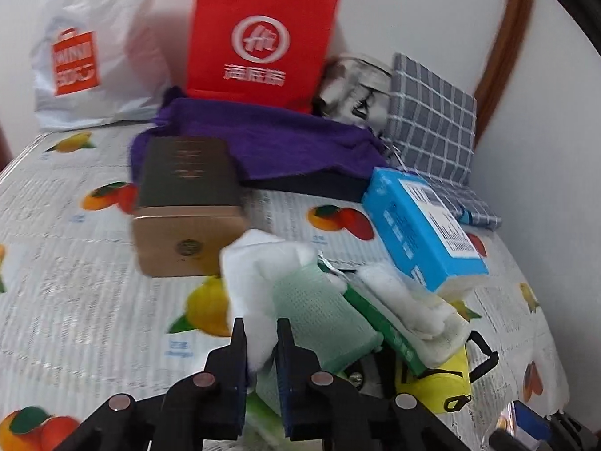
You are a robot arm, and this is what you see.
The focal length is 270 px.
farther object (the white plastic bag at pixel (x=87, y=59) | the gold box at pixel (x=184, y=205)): the white plastic bag
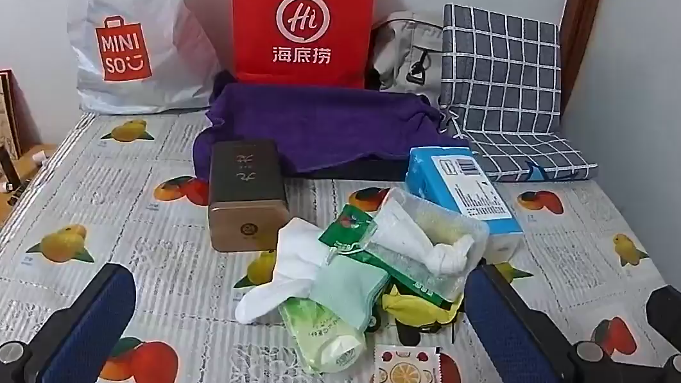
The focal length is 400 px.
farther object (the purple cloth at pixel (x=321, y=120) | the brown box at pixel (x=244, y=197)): the purple cloth
